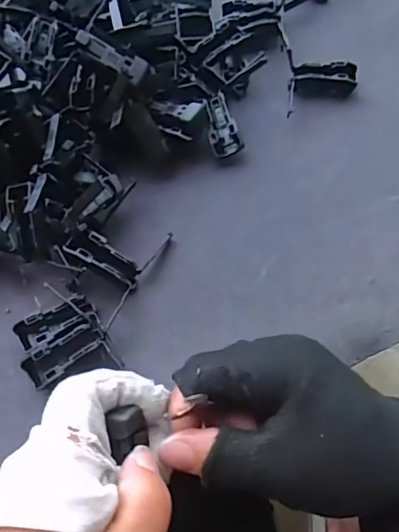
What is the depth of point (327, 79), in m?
0.381
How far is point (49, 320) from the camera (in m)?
0.300
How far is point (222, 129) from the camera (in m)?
0.356
